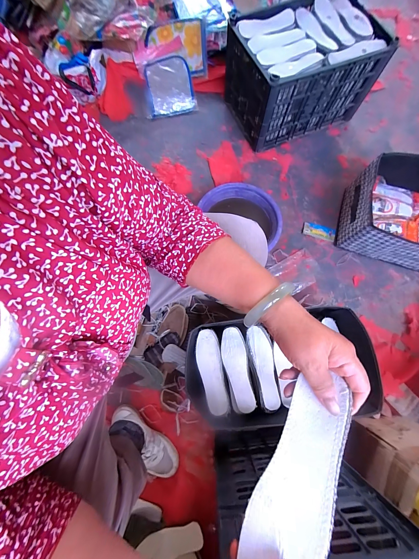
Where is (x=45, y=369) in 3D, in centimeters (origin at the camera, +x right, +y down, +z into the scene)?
(-15.0, 8.3, 20.9)

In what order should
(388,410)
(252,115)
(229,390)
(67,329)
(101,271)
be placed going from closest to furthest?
(67,329), (101,271), (229,390), (388,410), (252,115)

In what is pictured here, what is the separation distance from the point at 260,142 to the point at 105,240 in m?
0.93

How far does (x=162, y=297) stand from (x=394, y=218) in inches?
35.04

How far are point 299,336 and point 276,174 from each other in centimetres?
89.8

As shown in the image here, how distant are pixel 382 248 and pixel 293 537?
2.680ft

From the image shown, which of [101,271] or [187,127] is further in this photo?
[187,127]

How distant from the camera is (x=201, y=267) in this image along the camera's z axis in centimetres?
29.2

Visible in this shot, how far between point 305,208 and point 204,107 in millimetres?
700

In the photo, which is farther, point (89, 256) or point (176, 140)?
point (176, 140)

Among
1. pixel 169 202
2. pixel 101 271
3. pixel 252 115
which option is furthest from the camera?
pixel 252 115

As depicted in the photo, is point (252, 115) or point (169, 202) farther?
point (252, 115)

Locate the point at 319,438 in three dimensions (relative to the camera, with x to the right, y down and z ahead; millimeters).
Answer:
(111, 160, 231)

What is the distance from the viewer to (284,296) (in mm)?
256

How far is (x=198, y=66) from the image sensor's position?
1.09m

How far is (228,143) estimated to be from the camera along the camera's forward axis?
3.345ft

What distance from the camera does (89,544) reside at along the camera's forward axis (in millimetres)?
245

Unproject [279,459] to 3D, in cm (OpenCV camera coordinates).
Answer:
(7.3, 18.7, 23.8)

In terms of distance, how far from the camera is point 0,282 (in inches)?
6.15

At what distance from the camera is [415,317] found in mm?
800

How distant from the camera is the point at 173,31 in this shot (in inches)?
43.19

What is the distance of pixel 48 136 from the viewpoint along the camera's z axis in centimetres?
15.4

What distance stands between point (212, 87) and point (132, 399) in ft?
4.55
